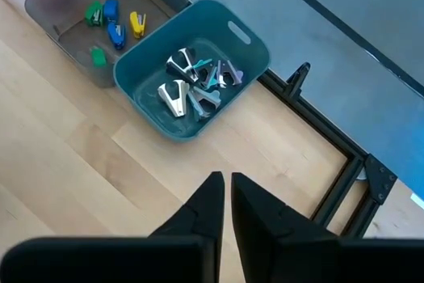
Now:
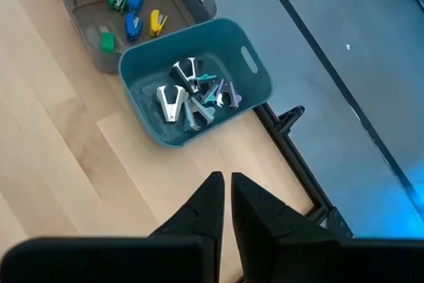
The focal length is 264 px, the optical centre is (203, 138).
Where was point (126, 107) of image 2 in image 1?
[134, 115]
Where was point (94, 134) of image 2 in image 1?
[113, 149]
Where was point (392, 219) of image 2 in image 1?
out of view
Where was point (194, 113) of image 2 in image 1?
[200, 101]
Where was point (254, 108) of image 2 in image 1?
[258, 79]
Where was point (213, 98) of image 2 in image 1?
[215, 81]
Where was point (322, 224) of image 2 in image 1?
[361, 174]
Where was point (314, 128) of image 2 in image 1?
[330, 81]
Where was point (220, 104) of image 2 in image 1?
[223, 85]
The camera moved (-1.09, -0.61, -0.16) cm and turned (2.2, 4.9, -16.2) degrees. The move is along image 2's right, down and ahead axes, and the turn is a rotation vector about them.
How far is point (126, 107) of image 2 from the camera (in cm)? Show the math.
Match in image 1: (134, 115)
Lens distortion: small
Without the rotation = (134, 115) rotated by (-2.2, -4.9, 16.2) degrees = (118, 103)
Disparity in x = 118 - 126 = -8 px, too small to triangulate
Estimated depth ≈ 39.9 cm
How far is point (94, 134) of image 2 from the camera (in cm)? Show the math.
Match in image 1: (113, 149)
Lens distortion: small
Without the rotation = (113, 149) rotated by (-2.2, -4.9, 16.2) degrees = (86, 130)
Disparity in x = 86 - 94 = -8 px, too small to triangulate
Estimated depth ≈ 37.6 cm
